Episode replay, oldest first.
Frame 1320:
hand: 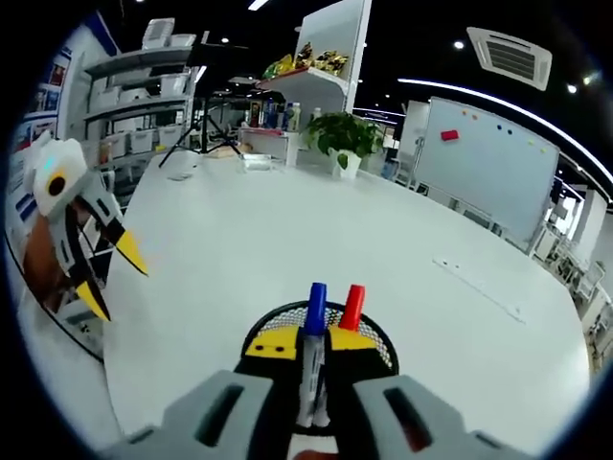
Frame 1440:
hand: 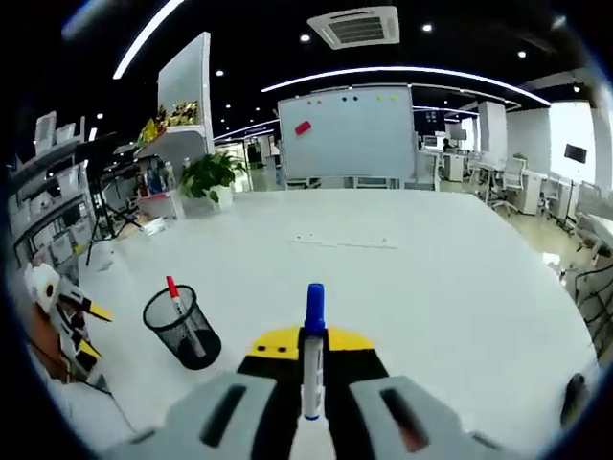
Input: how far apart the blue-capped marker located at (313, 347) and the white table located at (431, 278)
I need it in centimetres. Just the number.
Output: 30.5
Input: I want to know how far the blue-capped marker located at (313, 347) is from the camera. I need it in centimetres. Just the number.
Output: 11.5
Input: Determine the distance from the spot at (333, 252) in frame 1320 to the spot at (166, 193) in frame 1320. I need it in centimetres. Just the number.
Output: 51.6
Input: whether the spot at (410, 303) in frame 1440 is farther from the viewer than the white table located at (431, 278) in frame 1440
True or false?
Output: false
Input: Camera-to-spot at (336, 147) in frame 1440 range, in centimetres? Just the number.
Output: 120.6
